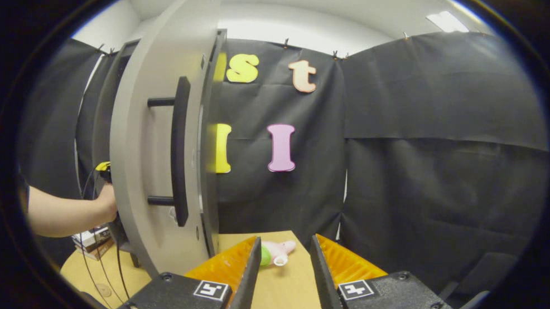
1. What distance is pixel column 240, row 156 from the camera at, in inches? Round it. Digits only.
40
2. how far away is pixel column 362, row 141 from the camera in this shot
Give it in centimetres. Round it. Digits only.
99
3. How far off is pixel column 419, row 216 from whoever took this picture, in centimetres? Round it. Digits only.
61
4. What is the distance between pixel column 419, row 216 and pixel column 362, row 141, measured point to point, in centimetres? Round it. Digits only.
59
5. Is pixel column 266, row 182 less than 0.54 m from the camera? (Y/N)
N.
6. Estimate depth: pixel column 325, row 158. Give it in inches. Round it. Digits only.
44
